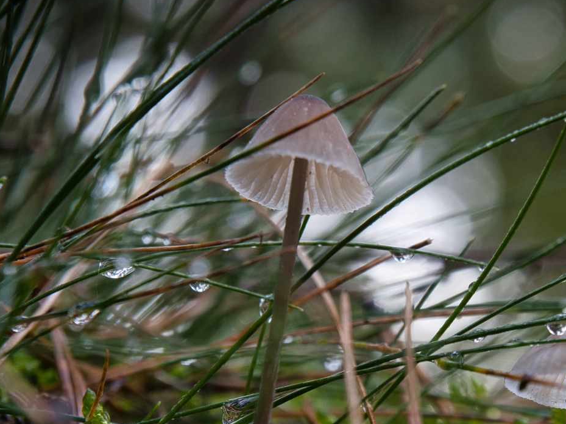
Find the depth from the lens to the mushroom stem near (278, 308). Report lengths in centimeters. 8.2 centimeters
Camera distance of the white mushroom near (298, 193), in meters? 0.085 meters
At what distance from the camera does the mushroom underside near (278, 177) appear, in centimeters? 11.1 centimeters
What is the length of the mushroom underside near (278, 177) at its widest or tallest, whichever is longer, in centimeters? 2.3 centimeters
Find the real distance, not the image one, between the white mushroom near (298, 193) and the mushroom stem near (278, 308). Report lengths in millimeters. 15 millimeters
